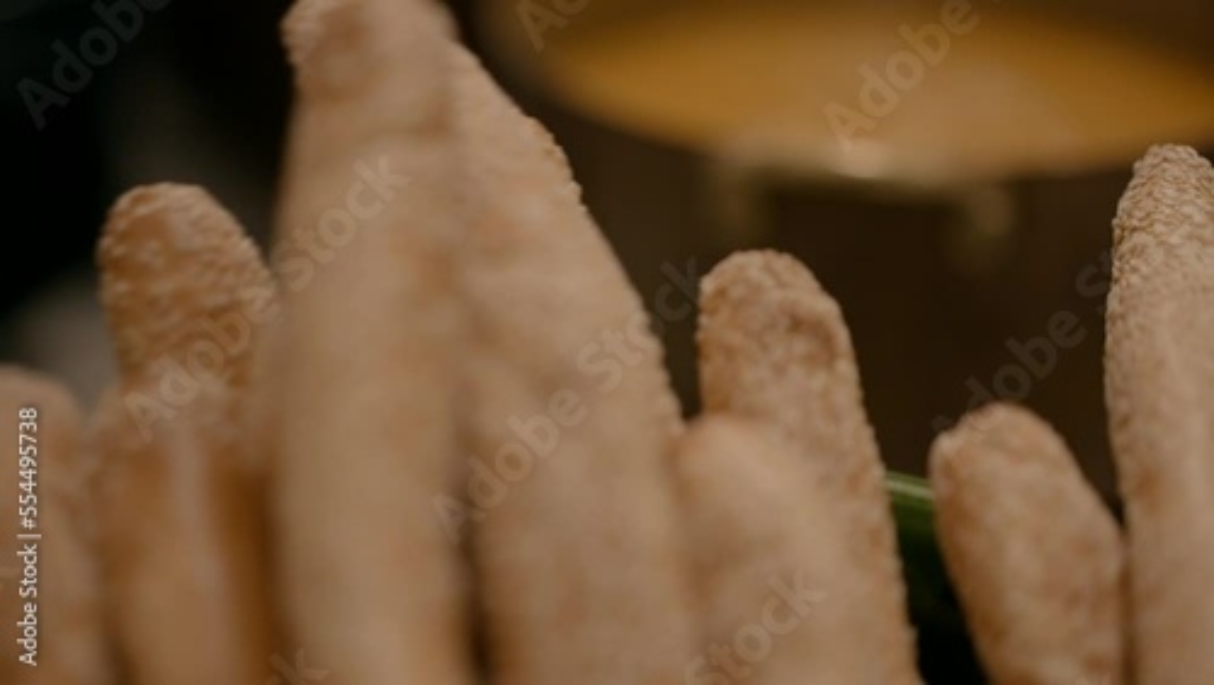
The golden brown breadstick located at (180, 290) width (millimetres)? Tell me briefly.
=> Width-wise, the golden brown breadstick located at (180, 290) comes in at 21 millimetres.
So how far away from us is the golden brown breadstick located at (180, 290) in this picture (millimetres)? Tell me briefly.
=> The camera sees the golden brown breadstick located at (180, 290) at a depth of 307 millimetres.
